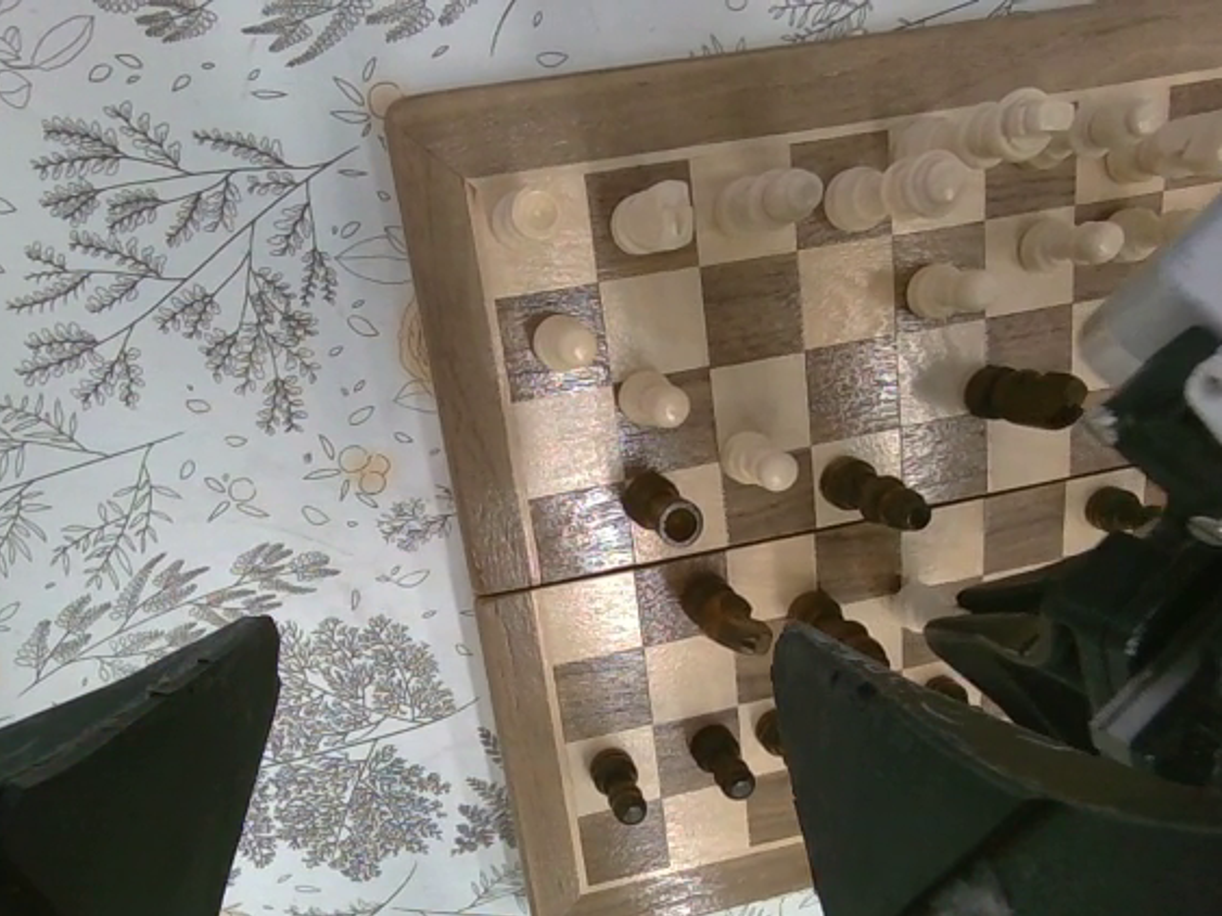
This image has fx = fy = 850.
Tell me whether the pale chessmen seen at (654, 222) needs to go down or up in the image to reach the pale pawn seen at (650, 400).
=> down
the spot where the board seen at (784, 331) is: what camera-relative move (left/right, up/down, forward/back) gets the pale pawn seen at (650, 400) there? No need to be exact.
=> 0.04 m to the right, then 0.02 m up, then 0.02 m forward
